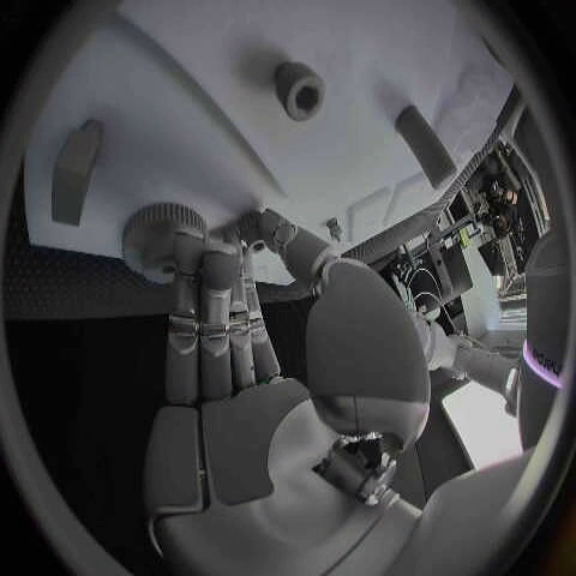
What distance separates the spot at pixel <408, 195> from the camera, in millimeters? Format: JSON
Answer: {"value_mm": 164}
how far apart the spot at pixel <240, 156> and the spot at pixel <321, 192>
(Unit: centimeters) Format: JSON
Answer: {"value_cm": 7}
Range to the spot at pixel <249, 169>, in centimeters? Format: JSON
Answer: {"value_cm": 8}
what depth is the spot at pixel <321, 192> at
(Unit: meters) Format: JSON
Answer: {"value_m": 0.12}
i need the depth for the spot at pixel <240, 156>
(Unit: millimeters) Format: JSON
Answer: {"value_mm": 71}
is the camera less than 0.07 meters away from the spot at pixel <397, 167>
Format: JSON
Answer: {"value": false}
